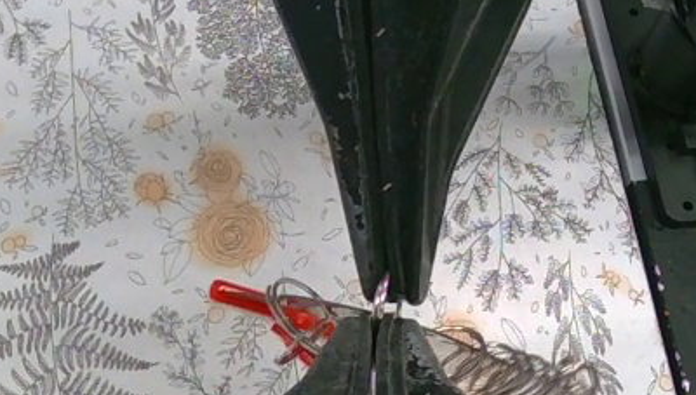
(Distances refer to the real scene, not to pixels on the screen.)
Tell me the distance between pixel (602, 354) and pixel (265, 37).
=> It comes to 28.5 centimetres.
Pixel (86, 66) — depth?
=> The camera is 48.2 centimetres from pixel (86, 66).
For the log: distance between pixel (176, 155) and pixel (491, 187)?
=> It's about 18.9 centimetres.
